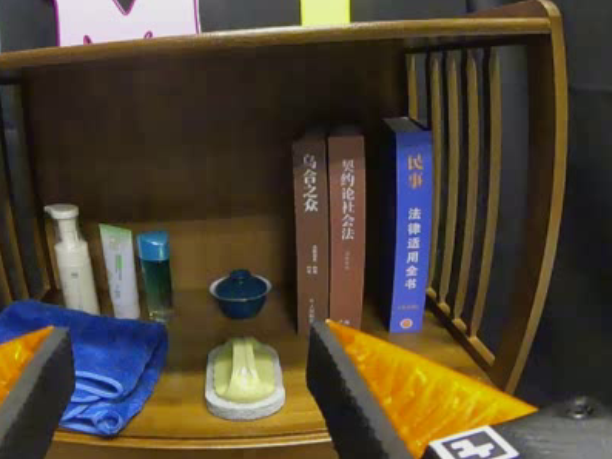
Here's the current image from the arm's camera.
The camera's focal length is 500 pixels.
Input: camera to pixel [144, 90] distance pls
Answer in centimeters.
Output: approx. 61.3 cm
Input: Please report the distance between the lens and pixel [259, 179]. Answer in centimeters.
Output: approx. 68.2 cm
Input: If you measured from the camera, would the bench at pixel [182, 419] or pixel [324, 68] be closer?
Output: the bench at pixel [182, 419]
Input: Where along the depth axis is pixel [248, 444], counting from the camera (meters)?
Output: approx. 0.425 m
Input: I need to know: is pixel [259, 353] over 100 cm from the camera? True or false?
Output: false
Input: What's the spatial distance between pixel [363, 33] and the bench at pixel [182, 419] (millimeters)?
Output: approx. 414 mm
